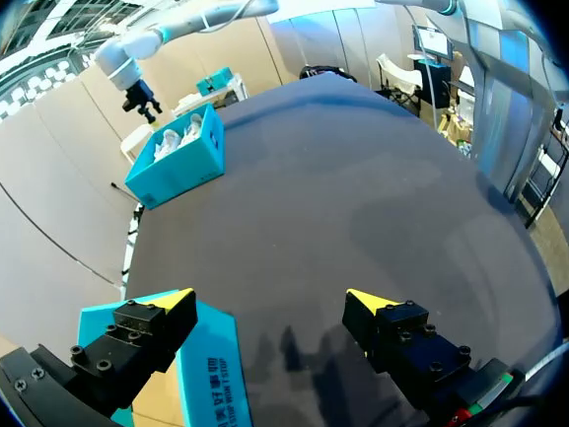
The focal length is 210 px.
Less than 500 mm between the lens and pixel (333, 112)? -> No.
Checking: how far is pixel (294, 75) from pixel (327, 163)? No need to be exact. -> 2138 mm.
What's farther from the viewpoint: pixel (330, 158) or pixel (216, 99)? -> Pixel (216, 99).
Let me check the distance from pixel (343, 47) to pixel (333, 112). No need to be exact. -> 1867 mm.
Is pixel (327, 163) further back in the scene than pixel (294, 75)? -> No.
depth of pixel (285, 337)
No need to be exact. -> 278 mm.
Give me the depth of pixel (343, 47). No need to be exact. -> 1689 mm.
